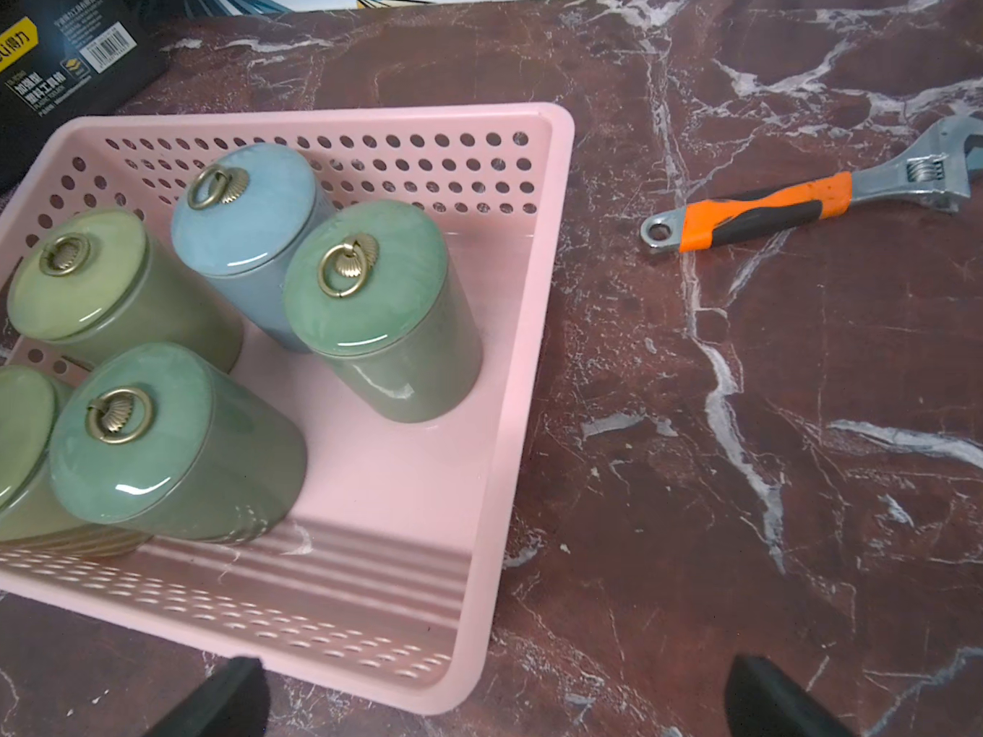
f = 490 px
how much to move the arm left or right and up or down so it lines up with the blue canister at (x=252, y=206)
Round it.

0.12 m left and 0.06 m up

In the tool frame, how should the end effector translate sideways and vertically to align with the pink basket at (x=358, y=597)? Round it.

0.07 m left and 0.11 m down

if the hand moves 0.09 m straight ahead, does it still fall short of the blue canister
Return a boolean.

true

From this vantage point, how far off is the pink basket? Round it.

0.26 m

